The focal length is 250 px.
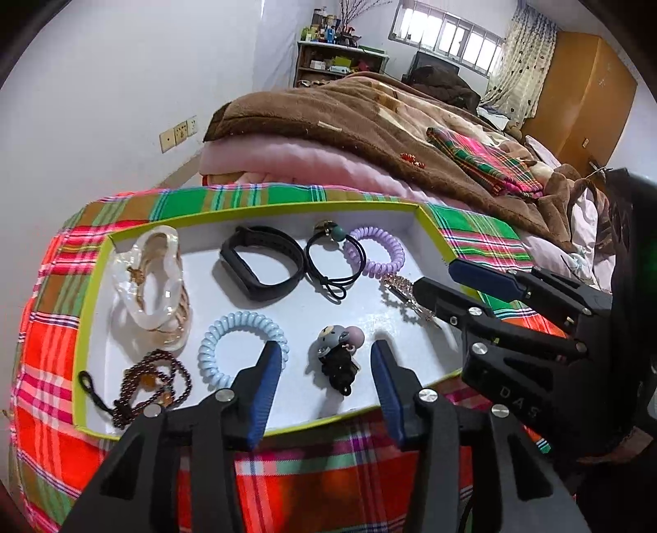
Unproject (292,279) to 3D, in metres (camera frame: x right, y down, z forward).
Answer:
(-0.022, -0.002, 0.170)

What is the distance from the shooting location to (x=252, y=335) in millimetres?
157

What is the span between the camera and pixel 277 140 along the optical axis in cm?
34.7

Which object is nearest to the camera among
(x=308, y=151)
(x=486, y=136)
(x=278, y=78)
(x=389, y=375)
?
(x=389, y=375)

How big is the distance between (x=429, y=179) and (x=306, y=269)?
1.065 feet

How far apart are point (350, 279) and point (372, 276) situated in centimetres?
2.6

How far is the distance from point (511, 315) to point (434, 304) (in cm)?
13.8

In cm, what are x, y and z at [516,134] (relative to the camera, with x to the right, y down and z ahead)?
(173.2, -133.2, 147.8)

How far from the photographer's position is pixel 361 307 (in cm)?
18.2

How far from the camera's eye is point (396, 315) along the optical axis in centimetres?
18.2

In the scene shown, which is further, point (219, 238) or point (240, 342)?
point (219, 238)

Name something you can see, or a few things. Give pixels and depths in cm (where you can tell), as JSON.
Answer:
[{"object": "brown blanket", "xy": [349, 119], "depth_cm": 40.1}, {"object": "green bead", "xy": [332, 262], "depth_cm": 20.2}, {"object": "black wristband", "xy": [262, 262], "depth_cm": 19.2}, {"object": "dark beaded bracelet", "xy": [152, 386]}, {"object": "shallow tray", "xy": [88, 329]}, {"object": "lilac spiral hair tie", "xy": [375, 256]}]

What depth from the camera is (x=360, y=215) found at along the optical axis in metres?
0.212

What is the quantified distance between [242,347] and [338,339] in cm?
6.1

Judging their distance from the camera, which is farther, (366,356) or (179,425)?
(366,356)

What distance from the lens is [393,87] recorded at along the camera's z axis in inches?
46.06

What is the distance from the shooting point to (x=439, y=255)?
8.04 inches

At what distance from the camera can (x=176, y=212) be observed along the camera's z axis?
0.207 metres
